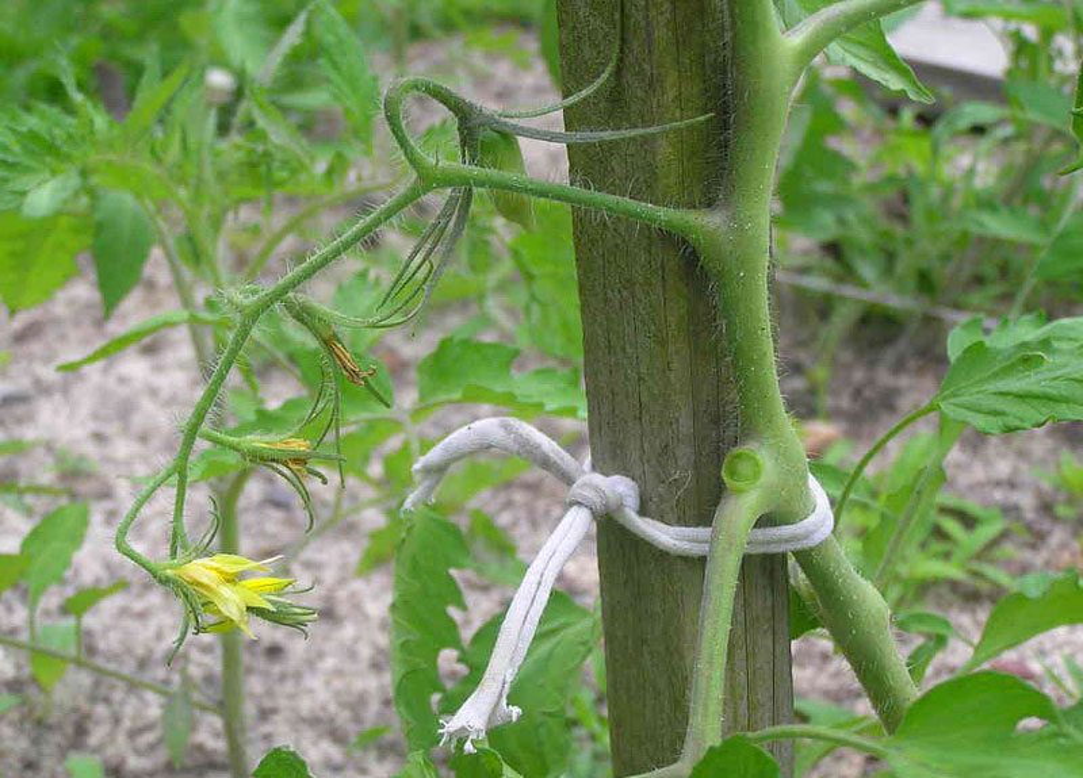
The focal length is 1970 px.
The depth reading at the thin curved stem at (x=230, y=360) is 42 centimetres.
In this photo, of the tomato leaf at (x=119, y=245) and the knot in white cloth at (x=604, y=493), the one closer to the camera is the knot in white cloth.
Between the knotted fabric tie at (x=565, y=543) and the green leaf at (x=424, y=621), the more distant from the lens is the green leaf.
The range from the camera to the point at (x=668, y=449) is 48 centimetres.
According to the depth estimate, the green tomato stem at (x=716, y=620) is 44 centimetres from the camera.
